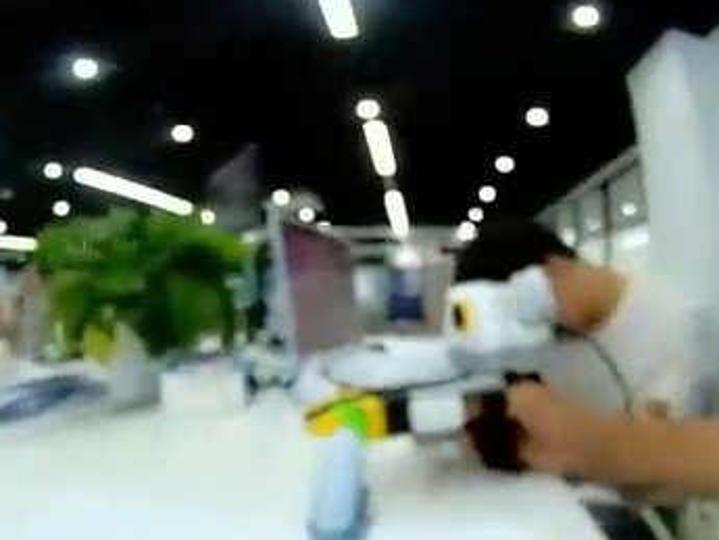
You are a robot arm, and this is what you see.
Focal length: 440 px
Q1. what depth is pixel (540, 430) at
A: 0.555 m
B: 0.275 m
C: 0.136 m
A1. B

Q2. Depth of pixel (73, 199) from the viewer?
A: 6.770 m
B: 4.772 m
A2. B

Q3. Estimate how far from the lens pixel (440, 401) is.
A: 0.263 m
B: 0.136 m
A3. A

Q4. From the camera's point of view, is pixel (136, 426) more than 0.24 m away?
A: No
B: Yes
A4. B

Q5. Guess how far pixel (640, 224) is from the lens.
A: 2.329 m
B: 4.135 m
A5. B

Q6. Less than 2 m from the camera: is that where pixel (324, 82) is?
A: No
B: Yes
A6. A

